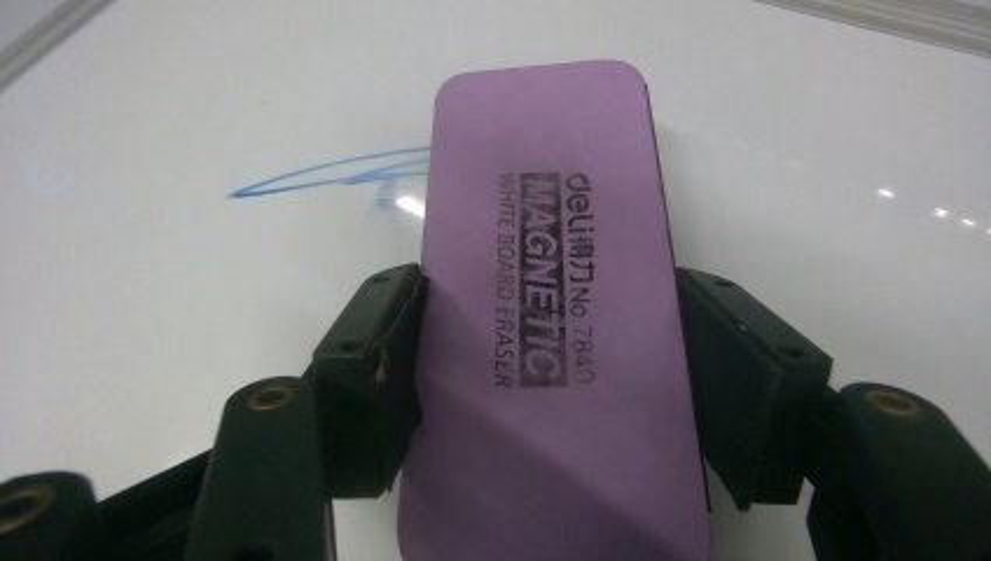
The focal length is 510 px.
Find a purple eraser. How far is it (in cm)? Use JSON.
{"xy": [552, 473], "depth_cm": 7.6}
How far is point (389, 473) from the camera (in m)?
0.074
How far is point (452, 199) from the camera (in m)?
0.096
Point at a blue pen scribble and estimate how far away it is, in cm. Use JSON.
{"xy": [403, 162], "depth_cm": 15.2}
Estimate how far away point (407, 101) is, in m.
0.162
